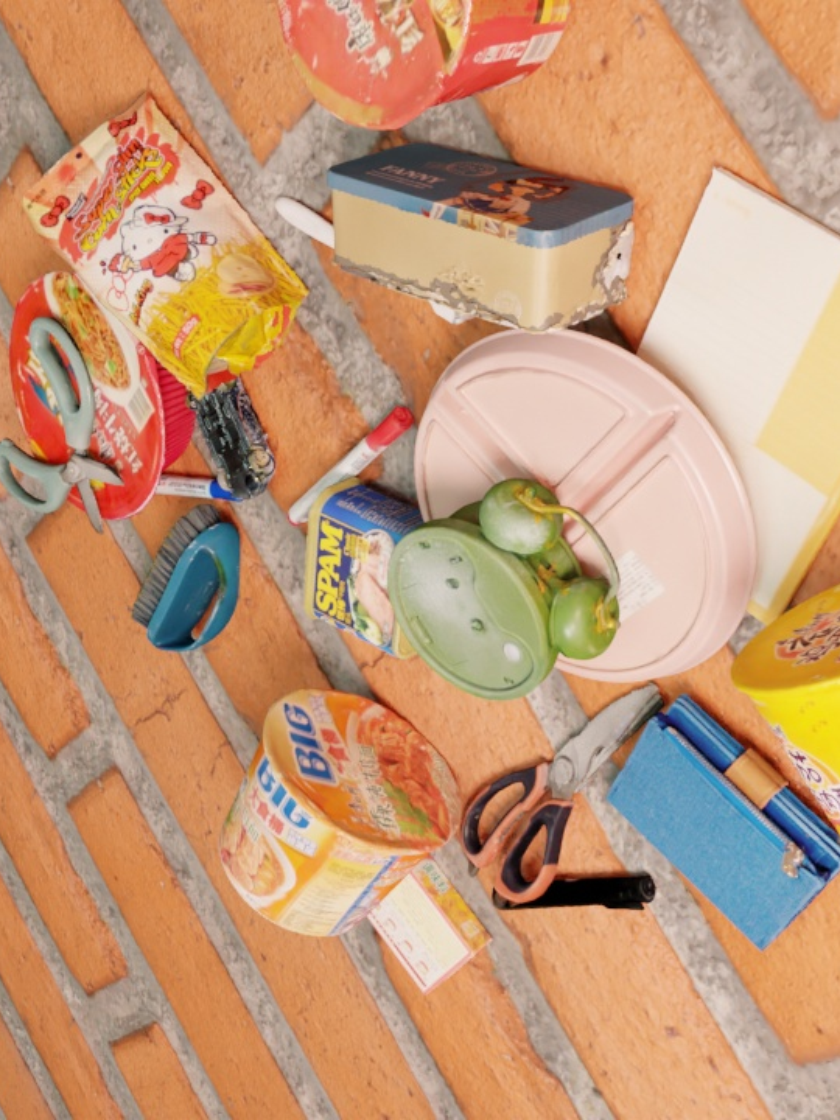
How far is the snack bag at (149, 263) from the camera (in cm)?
99.8
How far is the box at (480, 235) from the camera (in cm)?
80.7
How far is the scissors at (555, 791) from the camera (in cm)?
92.2
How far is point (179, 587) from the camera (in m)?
1.085
